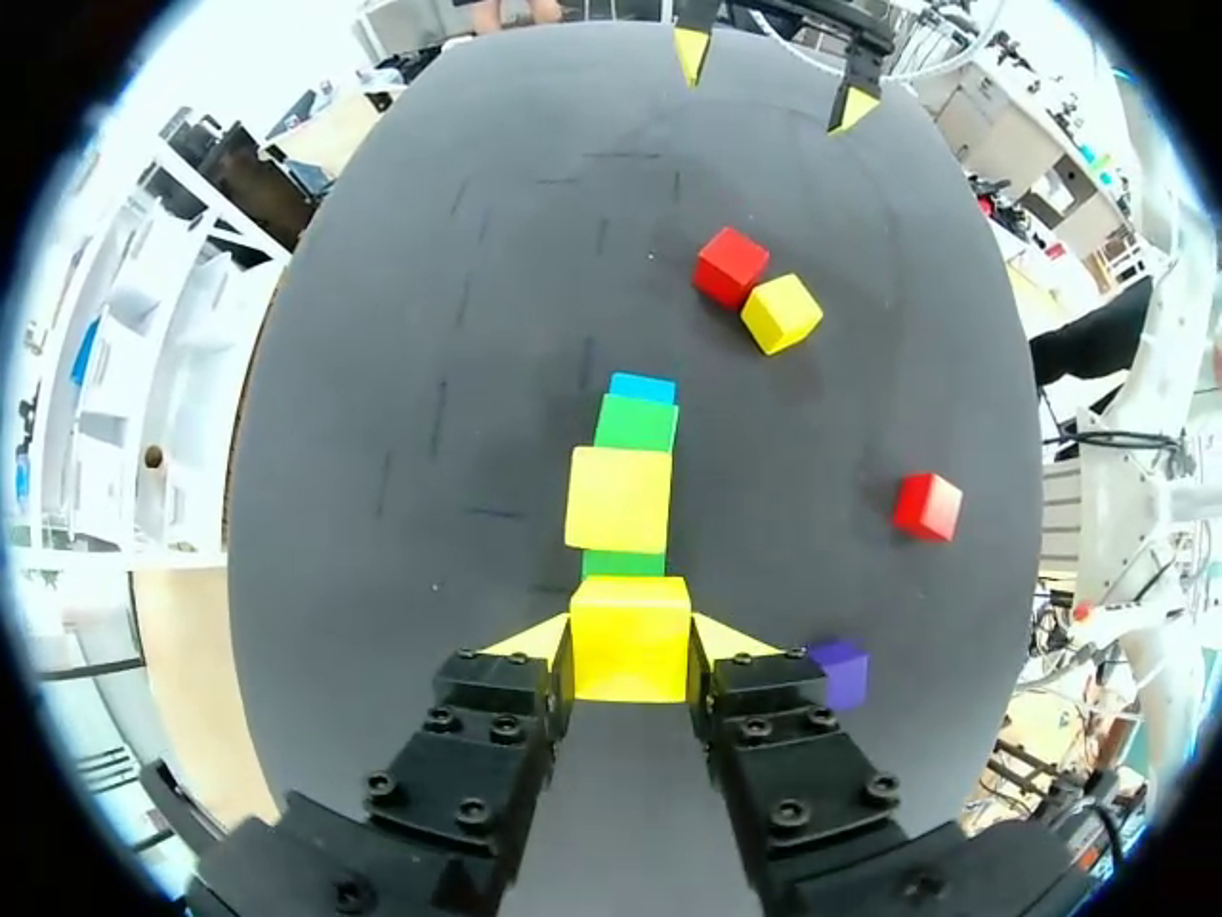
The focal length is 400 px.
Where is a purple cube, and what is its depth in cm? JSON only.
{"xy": [846, 663], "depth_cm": 16.5}
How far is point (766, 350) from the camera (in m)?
0.212
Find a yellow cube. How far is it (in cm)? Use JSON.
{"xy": [617, 486], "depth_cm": 11.9}
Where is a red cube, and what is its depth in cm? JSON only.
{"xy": [732, 262], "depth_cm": 19.3}
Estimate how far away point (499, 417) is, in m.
0.214
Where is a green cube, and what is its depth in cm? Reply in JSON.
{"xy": [631, 421], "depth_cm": 15.2}
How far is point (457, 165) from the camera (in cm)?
24.3
